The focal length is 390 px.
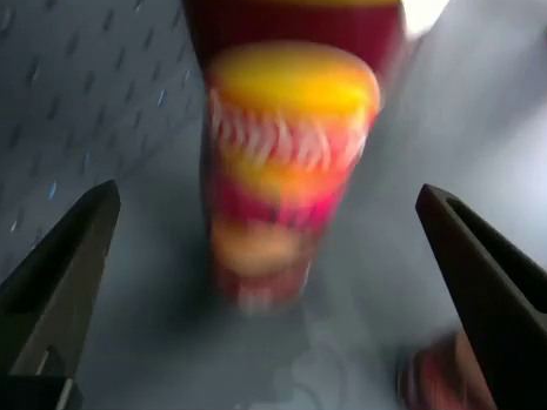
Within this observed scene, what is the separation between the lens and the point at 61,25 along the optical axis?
197mm

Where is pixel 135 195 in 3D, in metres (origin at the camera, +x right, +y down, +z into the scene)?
(-0.102, -0.007, 0.275)

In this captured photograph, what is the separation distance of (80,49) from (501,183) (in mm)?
299

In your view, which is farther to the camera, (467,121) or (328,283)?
(467,121)

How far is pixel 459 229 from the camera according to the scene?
10.7 cm

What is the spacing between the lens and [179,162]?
293mm

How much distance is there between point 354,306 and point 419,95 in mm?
206

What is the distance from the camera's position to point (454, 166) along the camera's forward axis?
0.301m

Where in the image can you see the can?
(289, 172)

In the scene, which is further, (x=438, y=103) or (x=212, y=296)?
(x=438, y=103)

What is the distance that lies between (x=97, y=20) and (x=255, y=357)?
0.215 meters

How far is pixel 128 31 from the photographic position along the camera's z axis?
0.772ft

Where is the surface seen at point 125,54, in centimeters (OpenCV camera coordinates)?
(-9.5, -9.7, 23.9)

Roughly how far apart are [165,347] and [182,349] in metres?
0.011

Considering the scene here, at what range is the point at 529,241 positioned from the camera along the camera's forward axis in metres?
0.267

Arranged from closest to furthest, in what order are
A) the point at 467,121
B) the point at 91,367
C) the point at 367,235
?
the point at 91,367 → the point at 367,235 → the point at 467,121

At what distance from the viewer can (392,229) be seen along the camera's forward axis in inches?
10.55

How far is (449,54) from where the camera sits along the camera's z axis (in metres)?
0.378
